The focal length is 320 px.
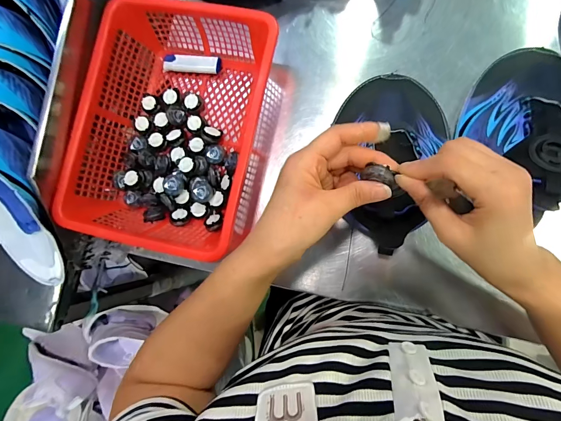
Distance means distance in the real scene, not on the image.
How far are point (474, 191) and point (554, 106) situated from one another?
0.250 metres

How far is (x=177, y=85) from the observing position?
480 millimetres

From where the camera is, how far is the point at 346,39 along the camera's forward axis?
1.441 ft

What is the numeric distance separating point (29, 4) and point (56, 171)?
0.699 ft

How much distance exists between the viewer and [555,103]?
0.346 metres

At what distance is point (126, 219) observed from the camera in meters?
0.443

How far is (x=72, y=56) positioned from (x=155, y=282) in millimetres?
454

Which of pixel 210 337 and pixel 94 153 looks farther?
pixel 94 153

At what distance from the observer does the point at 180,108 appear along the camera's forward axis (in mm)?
455

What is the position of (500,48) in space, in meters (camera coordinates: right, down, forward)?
(0.280, -0.206, 0.386)

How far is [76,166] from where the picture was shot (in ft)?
1.395

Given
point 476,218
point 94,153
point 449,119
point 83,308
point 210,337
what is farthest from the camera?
point 83,308

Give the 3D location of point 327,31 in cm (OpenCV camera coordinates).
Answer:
(6.7, -25.3, 44.4)

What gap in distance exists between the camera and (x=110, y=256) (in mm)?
527

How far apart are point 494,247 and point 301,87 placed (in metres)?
0.325

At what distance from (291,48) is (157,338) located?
0.397 meters

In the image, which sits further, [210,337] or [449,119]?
[449,119]

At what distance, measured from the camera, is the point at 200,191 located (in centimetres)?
42.7

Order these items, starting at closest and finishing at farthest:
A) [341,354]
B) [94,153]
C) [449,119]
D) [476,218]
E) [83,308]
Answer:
[476,218] < [341,354] < [449,119] < [94,153] < [83,308]

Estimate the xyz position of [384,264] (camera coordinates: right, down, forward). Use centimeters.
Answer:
(13.2, 6.8, 40.2)

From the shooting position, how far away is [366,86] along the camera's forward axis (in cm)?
42.2

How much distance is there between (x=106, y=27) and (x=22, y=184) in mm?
220
